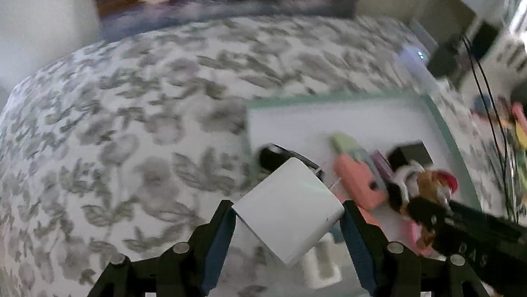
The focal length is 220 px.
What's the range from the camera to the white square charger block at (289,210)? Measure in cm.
From the viewpoint of this photo, the white square charger block at (289,210) is 10.4 centimeters away.
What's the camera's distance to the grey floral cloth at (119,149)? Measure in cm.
The grey floral cloth at (119,149) appears at a camera distance of 24.4 centimeters.
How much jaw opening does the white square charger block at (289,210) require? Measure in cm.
The span of the white square charger block at (289,210) from edge to edge is 4.1 centimeters.
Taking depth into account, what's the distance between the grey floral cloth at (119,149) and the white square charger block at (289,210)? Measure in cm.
The straight-line distance between the grey floral cloth at (119,149) and the white square charger block at (289,210) is 26.9 centimeters.
